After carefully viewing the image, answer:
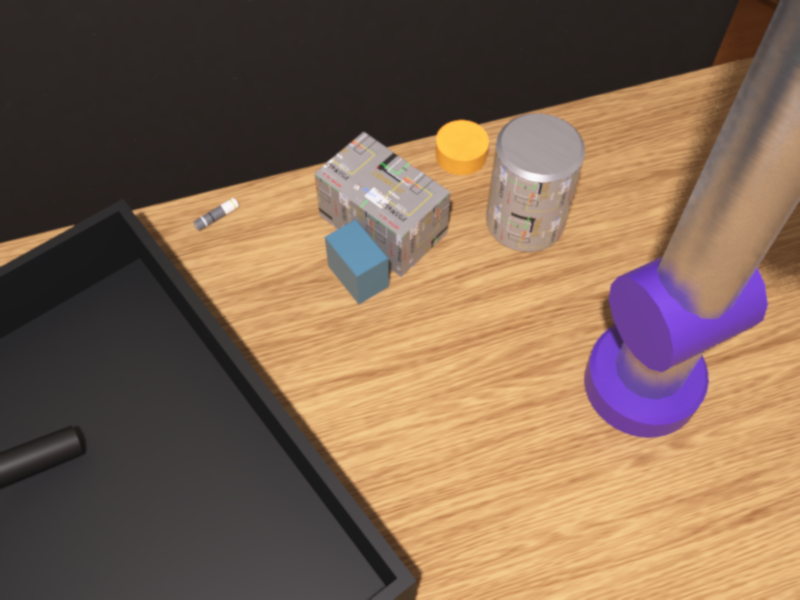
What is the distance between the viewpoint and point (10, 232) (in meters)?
1.270

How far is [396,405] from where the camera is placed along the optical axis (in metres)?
0.744

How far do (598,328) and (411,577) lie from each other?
0.964 feet

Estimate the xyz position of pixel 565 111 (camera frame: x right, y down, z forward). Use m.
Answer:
(0.168, -0.191, 0.909)

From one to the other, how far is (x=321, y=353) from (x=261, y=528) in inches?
6.18

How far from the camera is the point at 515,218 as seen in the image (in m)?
0.779

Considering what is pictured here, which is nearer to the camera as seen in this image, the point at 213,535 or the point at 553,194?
the point at 213,535

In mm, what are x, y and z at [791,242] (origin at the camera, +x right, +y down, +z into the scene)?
(361, -53, 828)

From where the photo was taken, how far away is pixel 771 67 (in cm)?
42.7

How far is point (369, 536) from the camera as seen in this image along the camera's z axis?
0.612m

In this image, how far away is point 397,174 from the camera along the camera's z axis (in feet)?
2.577

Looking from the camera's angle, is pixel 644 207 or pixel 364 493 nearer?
pixel 364 493

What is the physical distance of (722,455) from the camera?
72.2cm

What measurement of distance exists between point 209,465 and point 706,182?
0.432 meters

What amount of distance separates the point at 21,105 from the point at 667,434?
842 millimetres

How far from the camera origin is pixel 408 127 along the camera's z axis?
135.1 cm

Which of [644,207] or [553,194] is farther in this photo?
[644,207]
